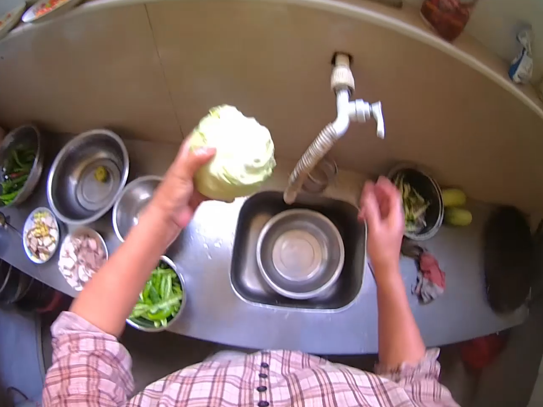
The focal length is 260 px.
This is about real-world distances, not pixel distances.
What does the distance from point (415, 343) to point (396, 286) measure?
11.0 cm

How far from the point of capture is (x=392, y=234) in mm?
368

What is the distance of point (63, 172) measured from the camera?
61.3cm

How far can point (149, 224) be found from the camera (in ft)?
0.992

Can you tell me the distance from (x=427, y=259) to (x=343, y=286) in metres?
0.290

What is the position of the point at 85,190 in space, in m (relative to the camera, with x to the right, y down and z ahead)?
(-0.577, -0.036, 0.659)

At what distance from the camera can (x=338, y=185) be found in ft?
2.389

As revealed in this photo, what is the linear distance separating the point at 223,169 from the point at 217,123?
0.061 meters

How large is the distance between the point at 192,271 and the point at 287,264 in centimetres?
32.8

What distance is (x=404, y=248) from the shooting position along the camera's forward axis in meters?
0.716

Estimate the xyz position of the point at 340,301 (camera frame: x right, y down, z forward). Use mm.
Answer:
(231, 322, 792)

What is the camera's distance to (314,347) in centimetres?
62.2

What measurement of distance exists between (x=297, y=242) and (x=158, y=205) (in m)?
0.604

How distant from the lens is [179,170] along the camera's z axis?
0.303 m

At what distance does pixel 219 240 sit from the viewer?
654mm

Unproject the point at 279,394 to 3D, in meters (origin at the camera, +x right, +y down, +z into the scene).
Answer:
(0.015, 0.221, 0.241)

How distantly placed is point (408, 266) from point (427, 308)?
0.158 metres

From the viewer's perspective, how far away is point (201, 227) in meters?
0.666
